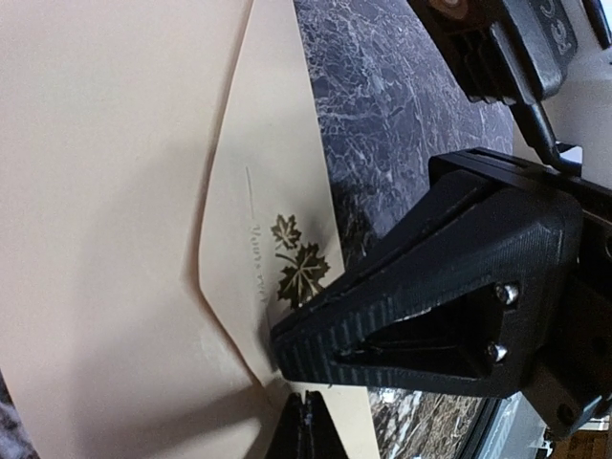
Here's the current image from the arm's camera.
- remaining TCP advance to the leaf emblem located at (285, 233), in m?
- That'd be 0.029 m.
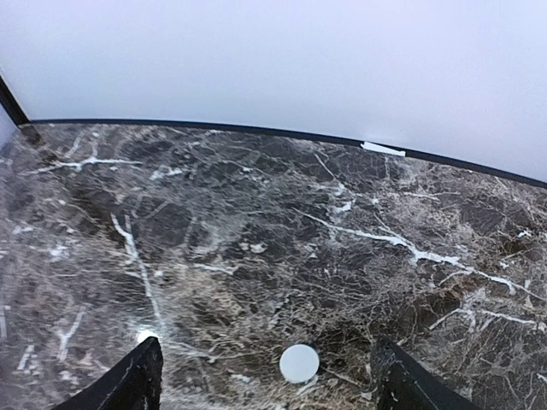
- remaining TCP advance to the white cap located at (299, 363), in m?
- That'd be 0.083 m.
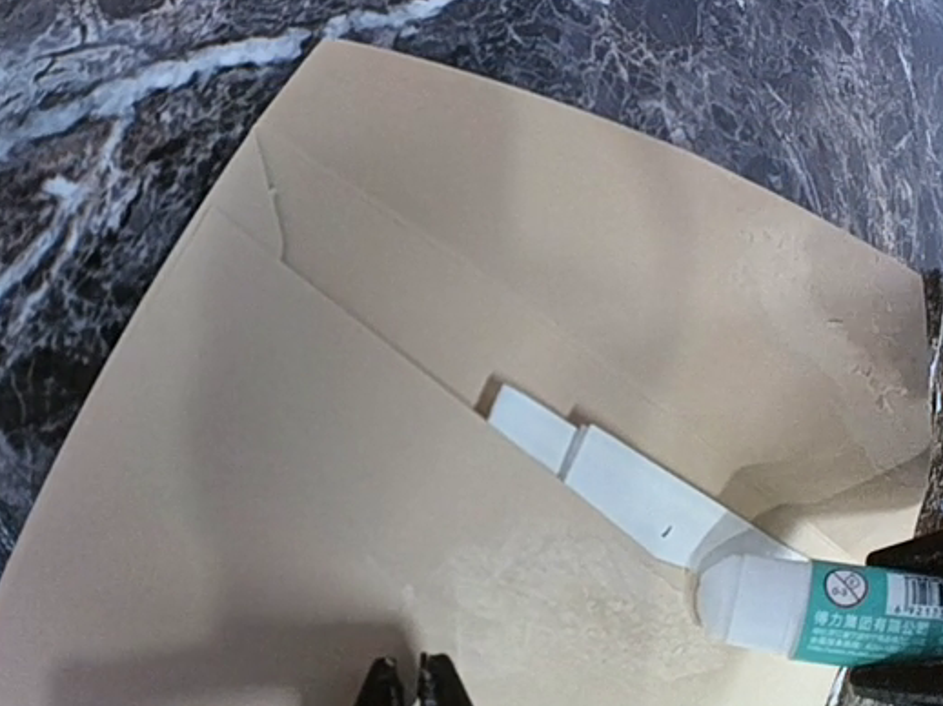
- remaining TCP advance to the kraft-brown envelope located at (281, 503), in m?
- That'd be 0.011 m.
